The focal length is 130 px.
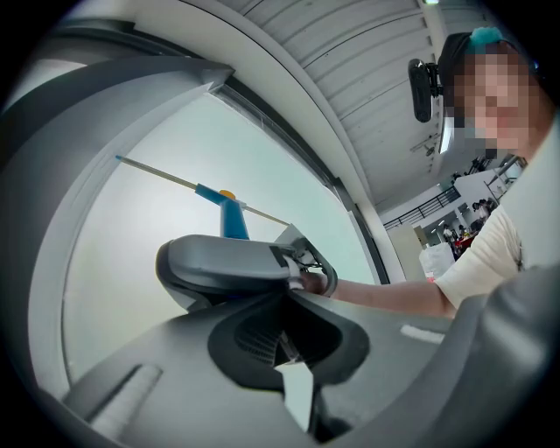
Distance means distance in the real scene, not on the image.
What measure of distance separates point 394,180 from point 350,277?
297.2cm

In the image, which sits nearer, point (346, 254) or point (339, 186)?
point (346, 254)

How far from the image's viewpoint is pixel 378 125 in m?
1.254

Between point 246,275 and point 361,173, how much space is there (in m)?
2.282

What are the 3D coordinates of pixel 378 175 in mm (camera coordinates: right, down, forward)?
(1842, -953, 2086)

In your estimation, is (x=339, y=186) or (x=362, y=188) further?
(x=362, y=188)

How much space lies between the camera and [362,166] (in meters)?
1.880

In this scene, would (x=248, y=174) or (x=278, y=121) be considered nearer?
(x=248, y=174)

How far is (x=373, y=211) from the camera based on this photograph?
207.7cm

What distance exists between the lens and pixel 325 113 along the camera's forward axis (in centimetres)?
100.5

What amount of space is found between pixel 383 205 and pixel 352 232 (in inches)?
110.22

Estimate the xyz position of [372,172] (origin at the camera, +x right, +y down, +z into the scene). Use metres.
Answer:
(1.643, -0.955, 2.016)

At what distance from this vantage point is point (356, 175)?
5.496 feet

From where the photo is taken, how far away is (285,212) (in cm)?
38.4

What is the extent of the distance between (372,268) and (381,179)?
6.763 feet

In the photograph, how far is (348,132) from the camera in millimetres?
1364

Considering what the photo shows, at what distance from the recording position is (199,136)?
0.272 m
